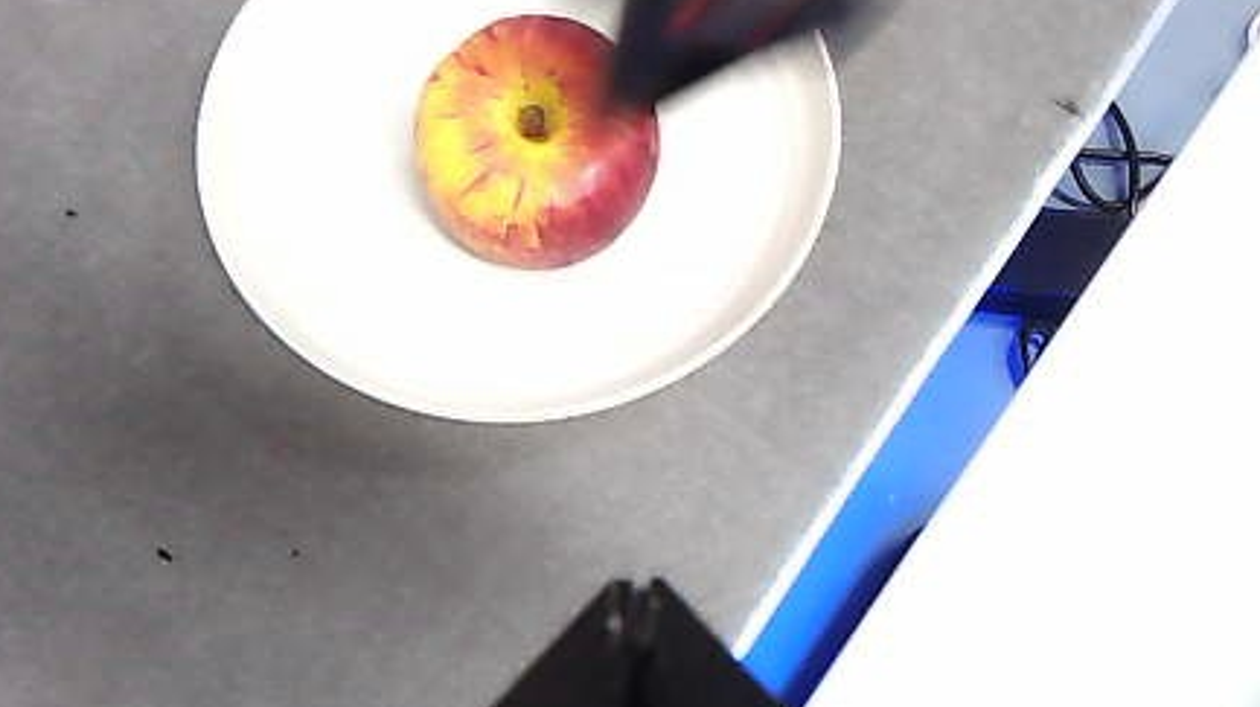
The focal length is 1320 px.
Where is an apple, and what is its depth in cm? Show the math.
Location: (533, 164)
Endpoints: (536, 16), (536, 266)
Span in the image = 266 - 16 = 250 px
Actual span ≈ 7.7 cm
Distance = focal length × actual span / span in the image = 1320 × 7.7 / 250 = 40.7 cm
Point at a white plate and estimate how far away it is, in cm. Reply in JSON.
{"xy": [333, 245], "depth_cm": 41.4}
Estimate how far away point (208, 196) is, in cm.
41.2
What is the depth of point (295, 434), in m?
0.40
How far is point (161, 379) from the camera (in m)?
0.41
